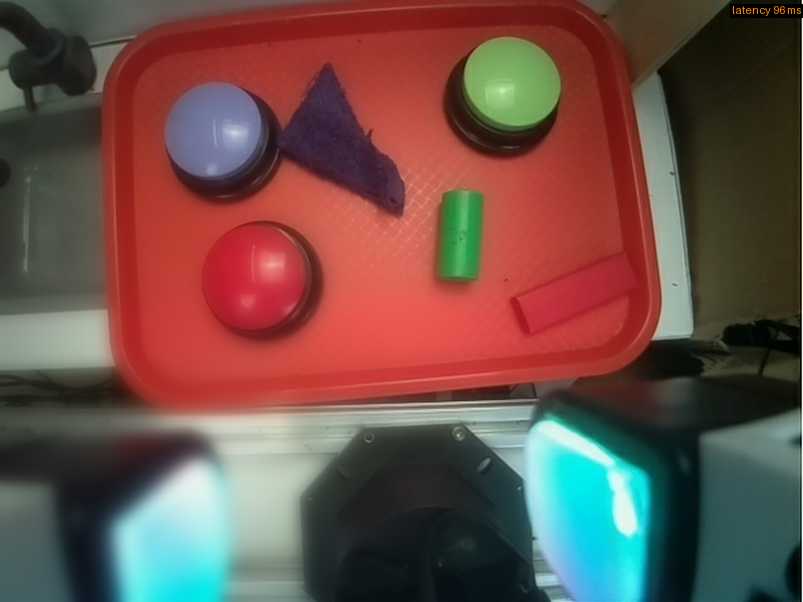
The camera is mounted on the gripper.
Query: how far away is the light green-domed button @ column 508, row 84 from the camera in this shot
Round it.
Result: Approximately 11 inches.
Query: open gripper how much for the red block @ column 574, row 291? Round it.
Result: Maybe 1 inch.
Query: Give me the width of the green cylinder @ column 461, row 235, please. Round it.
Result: Probably around 1 inch.
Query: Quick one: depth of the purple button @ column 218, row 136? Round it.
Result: The purple button @ column 218, row 136 sits about 11 inches away.
